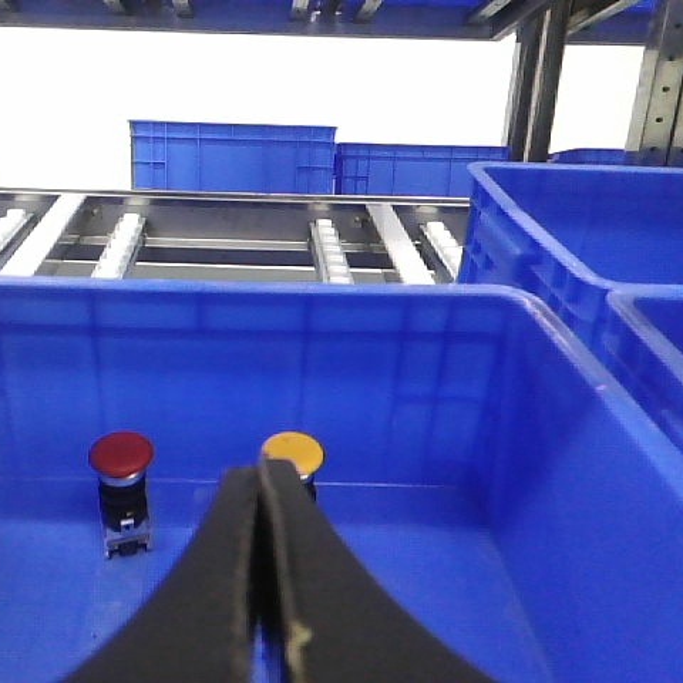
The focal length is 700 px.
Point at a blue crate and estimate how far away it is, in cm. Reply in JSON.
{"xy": [214, 157], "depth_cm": 147.4}
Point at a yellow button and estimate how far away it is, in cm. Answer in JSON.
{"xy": [296, 447], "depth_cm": 43.4}
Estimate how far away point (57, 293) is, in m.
0.447
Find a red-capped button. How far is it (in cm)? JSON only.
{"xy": [123, 454], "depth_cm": 43.0}
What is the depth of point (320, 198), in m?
1.148
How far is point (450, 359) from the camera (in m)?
0.472
